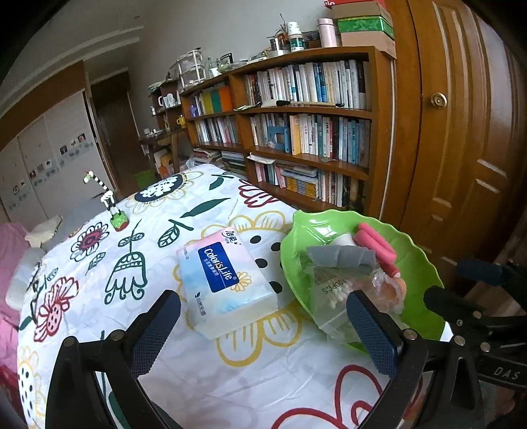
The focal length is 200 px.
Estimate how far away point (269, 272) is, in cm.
27.1
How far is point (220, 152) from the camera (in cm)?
147.0
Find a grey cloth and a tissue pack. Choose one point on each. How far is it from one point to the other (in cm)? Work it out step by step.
Grey cloth: at (357, 258), depth ≈ 20.1 cm
Tissue pack: at (227, 291), depth ≈ 19.7 cm
Offset in the image plane ≈ 14.0 cm
Depth offset = 20.1 - 19.7 = 0.4 cm
Total distance = √(offset in the image plane² + depth offset²) = √(14.0² + 0.4²) = 14.0 cm
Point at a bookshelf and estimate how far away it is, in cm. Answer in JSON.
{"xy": [374, 176], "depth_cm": 68.5}
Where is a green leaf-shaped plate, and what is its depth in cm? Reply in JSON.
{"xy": [321, 228], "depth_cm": 28.5}
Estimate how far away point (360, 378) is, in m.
0.15
